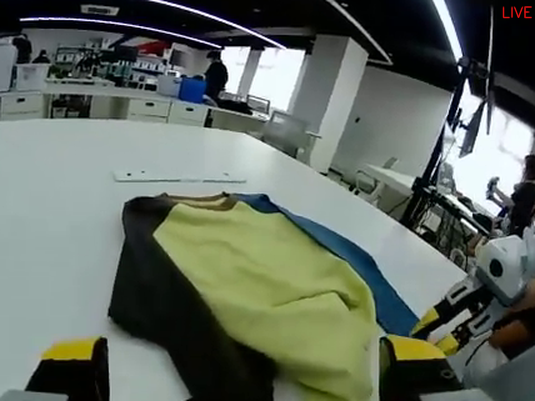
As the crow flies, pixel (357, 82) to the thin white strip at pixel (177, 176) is 4.74 meters.
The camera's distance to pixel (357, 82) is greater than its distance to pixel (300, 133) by 1.34 meters.
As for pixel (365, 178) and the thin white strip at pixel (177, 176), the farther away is pixel (365, 178).
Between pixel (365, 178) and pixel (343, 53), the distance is 2.33 meters.
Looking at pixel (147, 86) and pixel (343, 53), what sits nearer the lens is pixel (343, 53).
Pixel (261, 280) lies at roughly 0.28 meters from the camera.
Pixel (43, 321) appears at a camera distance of 0.13 meters.
